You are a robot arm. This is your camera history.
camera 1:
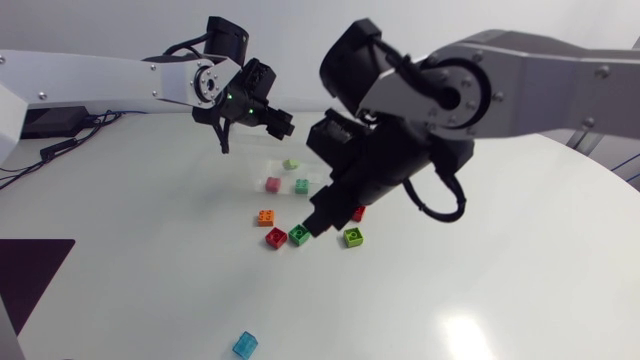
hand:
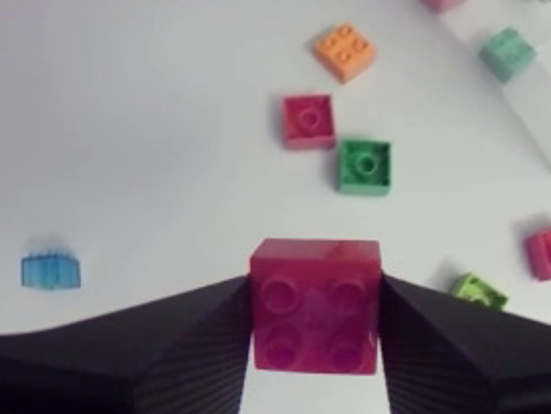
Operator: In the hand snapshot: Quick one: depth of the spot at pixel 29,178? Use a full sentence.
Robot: From the look of it, the spot at pixel 29,178 is 12.8 in from the camera.
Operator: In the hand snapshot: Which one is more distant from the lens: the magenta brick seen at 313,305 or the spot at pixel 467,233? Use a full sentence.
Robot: Of the magenta brick seen at 313,305 and the spot at pixel 467,233, the camera is farther from the spot at pixel 467,233.
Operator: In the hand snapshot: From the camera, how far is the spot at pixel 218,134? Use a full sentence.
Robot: The depth of the spot at pixel 218,134 is 12.5 in.
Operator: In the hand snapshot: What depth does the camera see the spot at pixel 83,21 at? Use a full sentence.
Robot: The distance from the camera to the spot at pixel 83,21 is 14.1 in.
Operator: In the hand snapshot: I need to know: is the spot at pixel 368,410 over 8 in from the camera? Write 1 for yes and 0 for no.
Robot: 1
